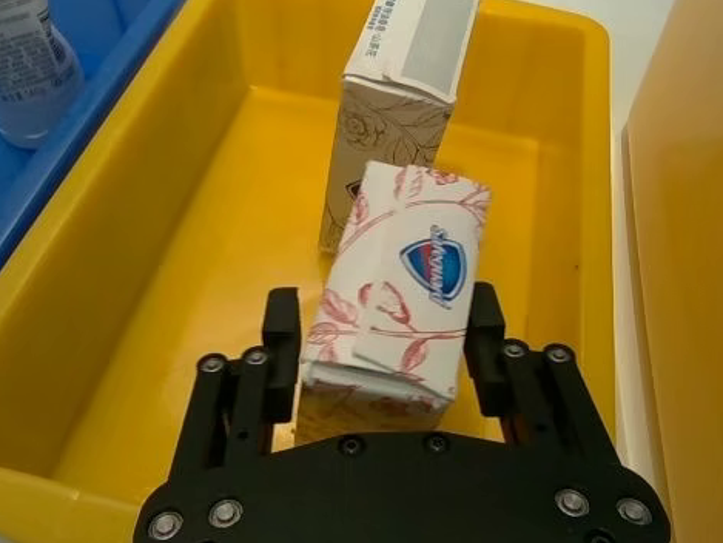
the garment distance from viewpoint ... Not in the image
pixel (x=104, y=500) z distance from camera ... 14 centimeters
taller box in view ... Yes
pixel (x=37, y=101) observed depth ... 24 centimeters
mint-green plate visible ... No
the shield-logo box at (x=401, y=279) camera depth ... 15 centimeters
